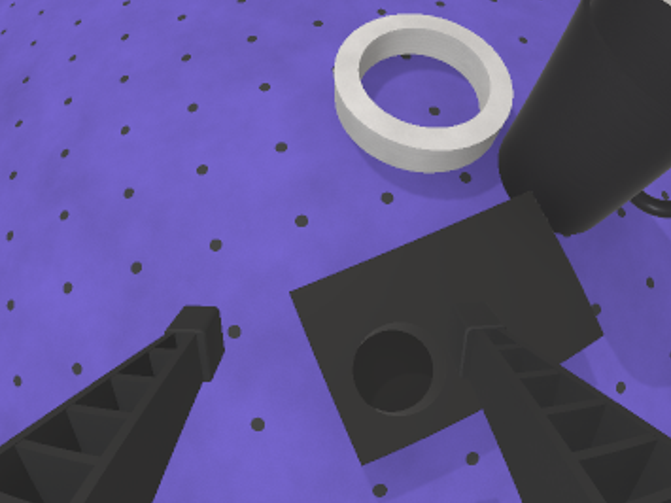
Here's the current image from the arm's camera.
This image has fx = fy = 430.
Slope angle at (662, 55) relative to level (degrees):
90
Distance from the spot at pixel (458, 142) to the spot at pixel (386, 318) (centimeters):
9.8
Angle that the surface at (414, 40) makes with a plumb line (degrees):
0
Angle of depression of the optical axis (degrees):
72
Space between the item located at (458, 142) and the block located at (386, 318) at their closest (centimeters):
3.5
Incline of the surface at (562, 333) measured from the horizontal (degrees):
0
